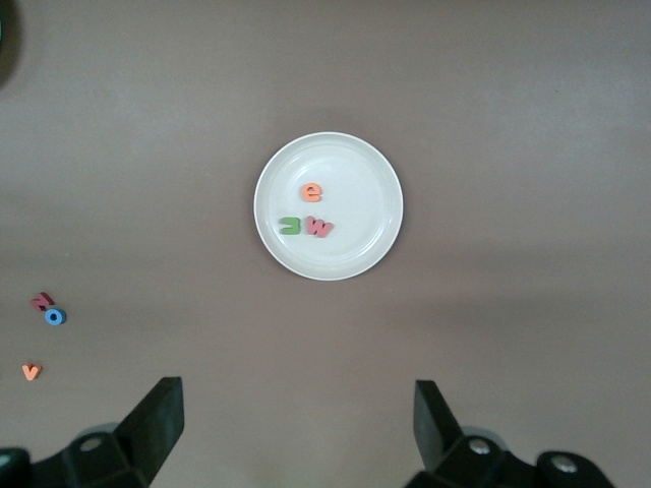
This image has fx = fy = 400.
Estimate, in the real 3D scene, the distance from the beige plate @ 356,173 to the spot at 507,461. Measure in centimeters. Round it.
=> Around 46 cm
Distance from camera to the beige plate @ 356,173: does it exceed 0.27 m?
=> Yes
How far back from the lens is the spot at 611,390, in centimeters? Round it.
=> Around 60 cm
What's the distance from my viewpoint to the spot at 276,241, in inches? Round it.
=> Around 22 in
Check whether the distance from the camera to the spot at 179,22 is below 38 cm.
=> No
